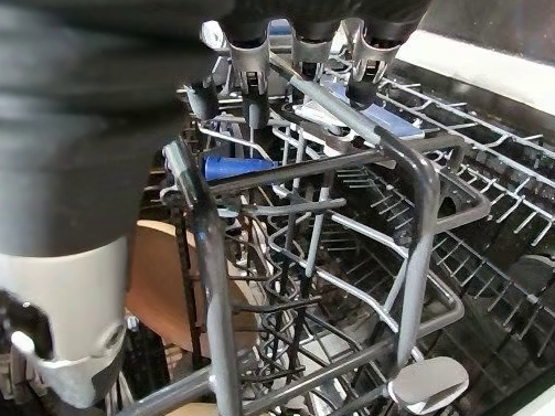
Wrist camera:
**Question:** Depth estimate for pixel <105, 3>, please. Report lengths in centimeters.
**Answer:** 4.1

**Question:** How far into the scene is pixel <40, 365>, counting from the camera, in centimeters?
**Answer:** 7.6

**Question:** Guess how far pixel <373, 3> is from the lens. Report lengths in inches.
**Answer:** 3.1

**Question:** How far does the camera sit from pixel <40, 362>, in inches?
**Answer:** 3.0

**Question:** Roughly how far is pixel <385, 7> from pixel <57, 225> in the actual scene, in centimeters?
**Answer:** 8.1

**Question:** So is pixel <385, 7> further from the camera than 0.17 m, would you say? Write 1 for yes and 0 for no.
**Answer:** 0

